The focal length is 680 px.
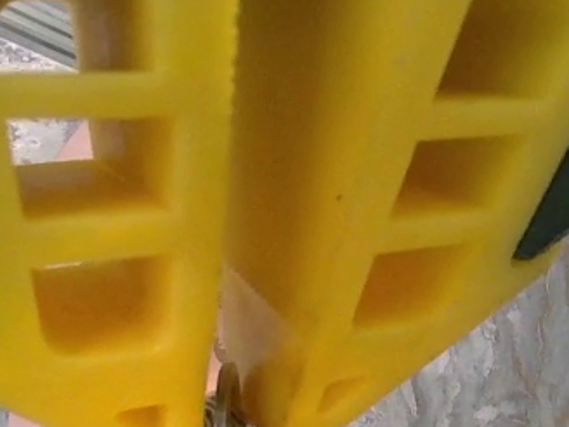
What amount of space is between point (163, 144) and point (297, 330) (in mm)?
28

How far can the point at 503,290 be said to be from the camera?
6.8cm

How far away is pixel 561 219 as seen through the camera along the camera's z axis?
6.5 cm

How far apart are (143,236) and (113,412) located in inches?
0.75

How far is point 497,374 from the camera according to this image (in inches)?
9.76

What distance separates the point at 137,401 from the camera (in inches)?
2.30

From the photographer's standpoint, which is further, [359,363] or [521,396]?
[521,396]

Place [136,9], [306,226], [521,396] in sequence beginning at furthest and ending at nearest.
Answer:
[521,396]
[306,226]
[136,9]

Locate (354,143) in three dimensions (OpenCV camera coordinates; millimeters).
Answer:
(5, -5, 55)

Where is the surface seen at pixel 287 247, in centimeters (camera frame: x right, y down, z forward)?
(0.0, 0.3, 6.8)

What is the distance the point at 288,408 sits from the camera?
0.233 feet

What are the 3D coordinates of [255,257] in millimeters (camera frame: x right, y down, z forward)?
(-3, 5, 76)

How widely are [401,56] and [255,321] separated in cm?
3.9

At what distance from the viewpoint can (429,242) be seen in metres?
0.060

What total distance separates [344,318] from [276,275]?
1.1 cm

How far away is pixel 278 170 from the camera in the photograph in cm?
6.8

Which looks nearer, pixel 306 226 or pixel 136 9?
pixel 136 9

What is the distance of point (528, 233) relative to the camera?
0.210ft

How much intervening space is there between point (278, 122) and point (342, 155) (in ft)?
0.044

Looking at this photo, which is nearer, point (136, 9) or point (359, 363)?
point (136, 9)

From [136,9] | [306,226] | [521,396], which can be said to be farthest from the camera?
[521,396]

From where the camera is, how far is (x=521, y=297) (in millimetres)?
251
